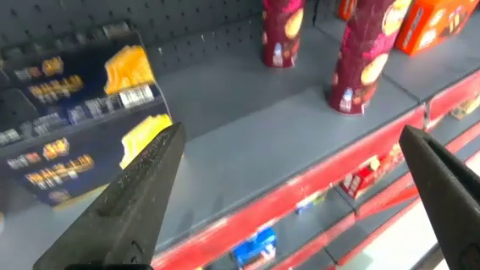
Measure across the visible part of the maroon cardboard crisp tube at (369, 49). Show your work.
Actual size ≈ 6.3 cm
Edge pixels: (343, 39), (387, 57)
Apparent size = √((387 − 343)² + (57 − 39)²) = 48 px
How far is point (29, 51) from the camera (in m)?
0.333
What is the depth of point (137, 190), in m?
0.084
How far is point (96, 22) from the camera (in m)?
0.375
